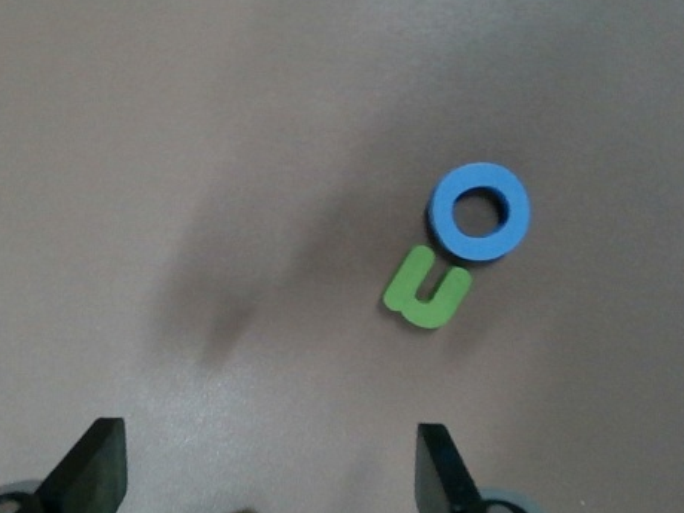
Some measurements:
(1) Camera-to-spot at x=391, y=381 range? [meters] Number only.
Solution: 0.205
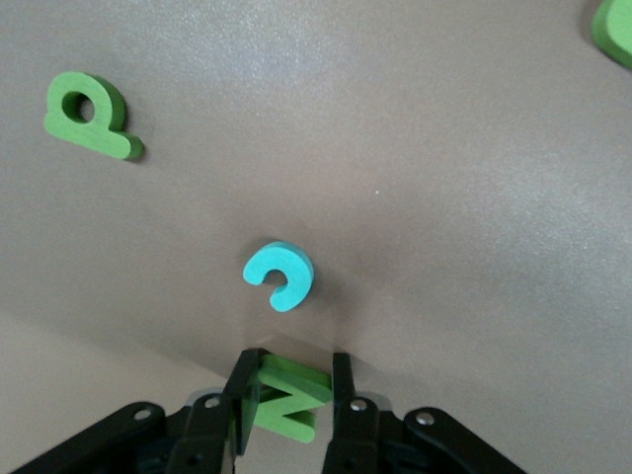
(2) Camera-to-spot at x=132, y=134 range? [meters] Number only.
Solution: 0.139
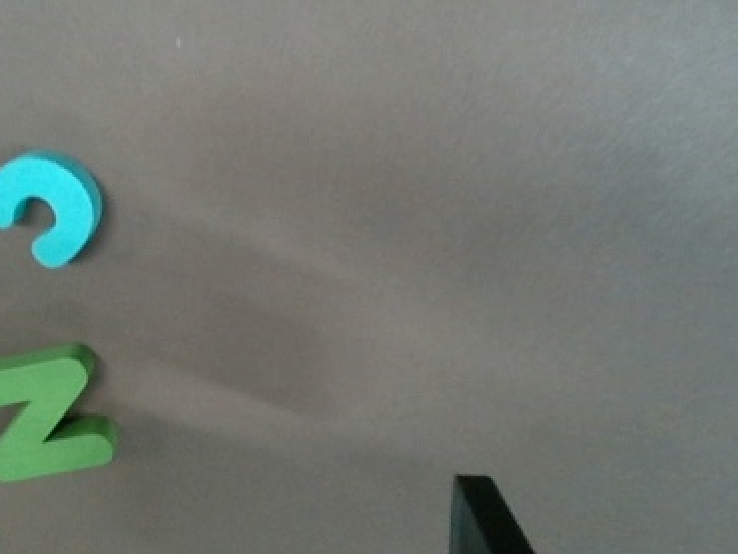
(3) Camera-to-spot at x=686, y=298 range? [meters] Number only.
Solution: 0.191
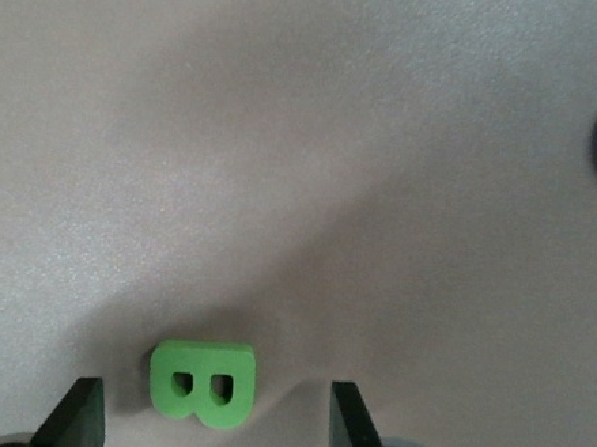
(4) Camera-to-spot at x=324, y=446 range? [meters] Number only.
Solution: 0.167
